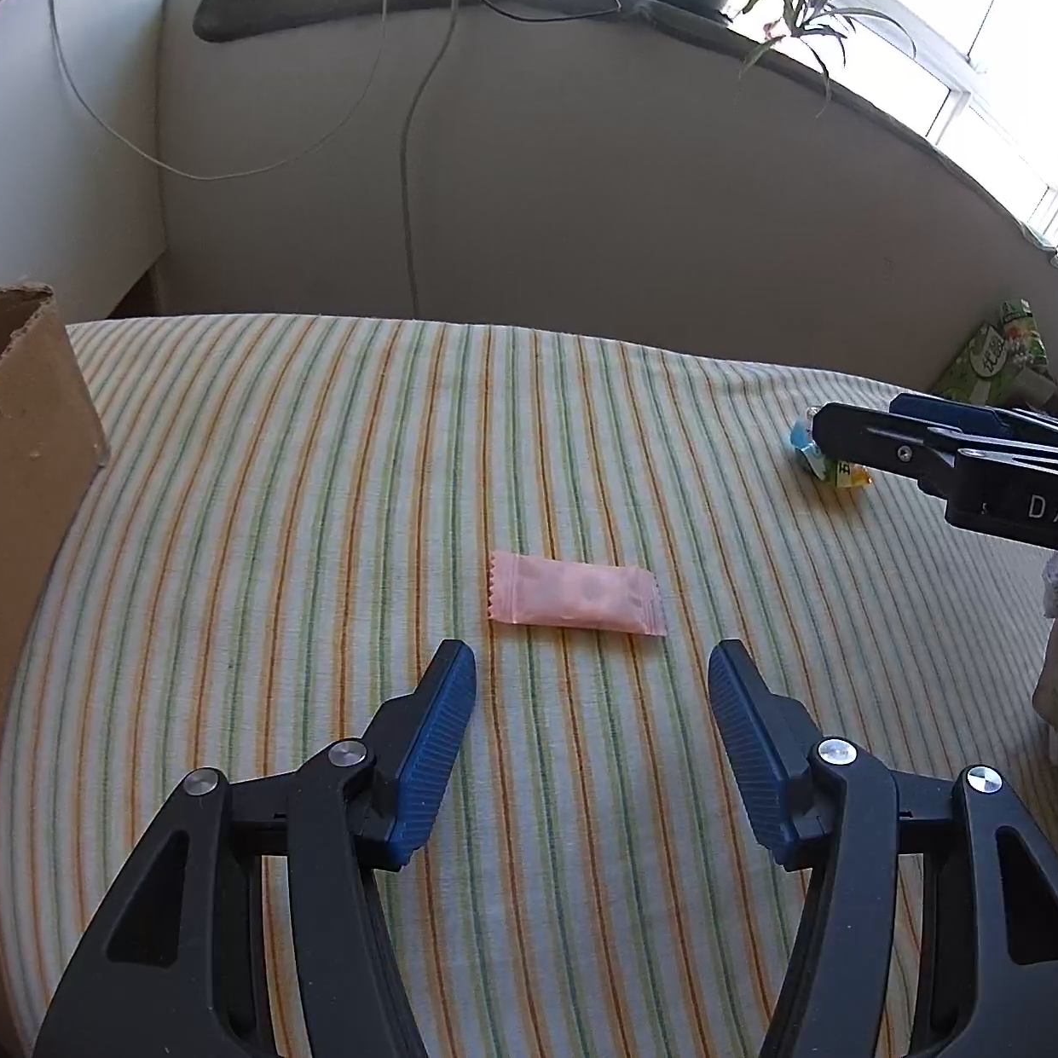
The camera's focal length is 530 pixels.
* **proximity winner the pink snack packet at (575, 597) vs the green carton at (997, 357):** pink snack packet
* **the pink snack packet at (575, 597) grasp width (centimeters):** 2
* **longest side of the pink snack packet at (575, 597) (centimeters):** 5
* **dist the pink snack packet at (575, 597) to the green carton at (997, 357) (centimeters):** 89
